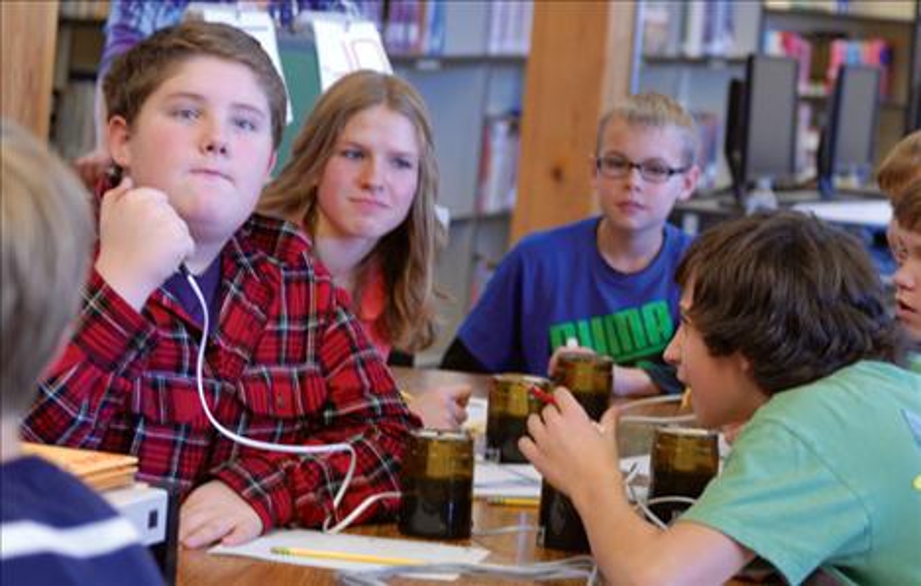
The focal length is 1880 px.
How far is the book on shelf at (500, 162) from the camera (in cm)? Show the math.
Opposite edges: (504, 113), (493, 214)
True span ≈ 34.7 cm
Apparent span = √((504 - 493)² + (214 - 113)²) = 102 px
Depth = focal length · true span / apparent span = 1880 · 34.7 / 102 = 639.6 cm
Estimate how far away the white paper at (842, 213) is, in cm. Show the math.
Opposite edges: (792, 209), (891, 209)
True span ≈ 31.1 cm
Apparent span = 891 - 792 = 99 px
Depth = focal length · true span / apparent span = 1880 · 31.1 / 99 = 590.6 cm
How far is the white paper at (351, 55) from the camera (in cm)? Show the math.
Opposite edges: (317, 65), (391, 65)
True span ≈ 15.3 cm
Apparent span = 391 - 317 = 74 px
Depth = focal length · true span / apparent span = 1880 · 15.3 / 74 = 388.7 cm
